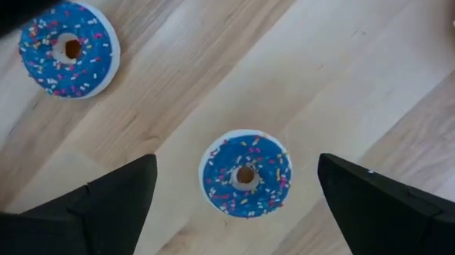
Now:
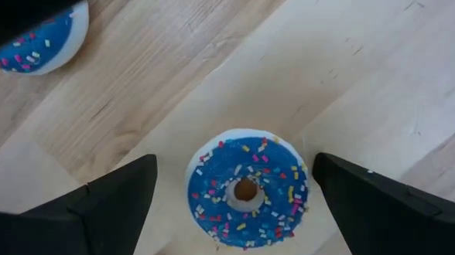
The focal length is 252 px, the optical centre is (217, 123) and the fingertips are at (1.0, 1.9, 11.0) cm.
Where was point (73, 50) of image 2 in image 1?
[110, 78]
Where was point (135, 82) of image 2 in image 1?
[155, 99]
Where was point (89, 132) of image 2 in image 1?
[121, 139]
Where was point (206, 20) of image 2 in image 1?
[208, 50]
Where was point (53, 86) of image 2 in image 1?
[92, 106]
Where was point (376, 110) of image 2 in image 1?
[337, 110]
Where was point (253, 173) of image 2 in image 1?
[250, 161]
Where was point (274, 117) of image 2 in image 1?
[263, 120]
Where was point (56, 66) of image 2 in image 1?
[99, 91]
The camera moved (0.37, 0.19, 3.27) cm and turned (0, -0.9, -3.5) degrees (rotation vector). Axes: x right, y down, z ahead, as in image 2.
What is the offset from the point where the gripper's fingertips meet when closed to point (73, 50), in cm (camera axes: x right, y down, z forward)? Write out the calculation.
Same point in image 1: (110, 78)
Lens distortion: small
Without the rotation = (110, 78) rotated by (0, 0.9, 3.5) degrees = (118, 72)
Parallax in x = 118 − 73 = 45 px
Pixels from centre = 118 − 217 = -99 px
Depth = (focal length × move right − pixels from centre × move ahead) / parallax = (252 × 0.37 − (-99) × 3.27) / 45 = (93.24 − (-323.73)) / 45 = 416.97 / 45 = 9.3 cm
Right of the camera = (x − centre x) × depth / focal length = (73 − 217) × 9.3 / 252 = -5.3 cm
Down from the camera = (y − centre y) × depth / focal length = (50 − 123) × 9.3 / 252 = -2.7 cm
From the fingertips = (right, down, depth) − fingertips = (-5.3, -2.7, 9.3) − (1.0, 1.9, 11.0) = (-6.3, -4.6, -1.7) cm
Between the fingers? no
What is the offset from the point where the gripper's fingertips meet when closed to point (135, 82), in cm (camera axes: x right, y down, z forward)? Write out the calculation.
Same point in image 1: (155, 99)
Lens distortion: small
Without the rotation = (155, 99) rotated by (0, 0.9, 3.5) degrees = (161, 95)
Parallax in x = 161 − 135 = 26 px
Pixels from centre = 161 − 217 = -56 px
Depth = (focal length × move right − pixels from centre × move ahead) / parallax = (252 × 0.37 − (-56) × 3.27) / 26 = (93.24 − (-183.12)) / 26 = 276.36 / 26 = 10.6 cm
Right of the camera = (x − centre x) × depth / focal length = (135 − 217) × 10.6 / 252 = -3.4 cm
Down from the camera = (y − centre y) × depth / focal length = (82 − 123) × 10.6 / 252 = -1.7 cm
From the fingertips = (right, down, depth) − fingertips = (-3.4, -1.7, 10.6) − (1.0, 1.9, 11.0) = (-4.4, -3.6, -0.4) cm
Between the fingers? no
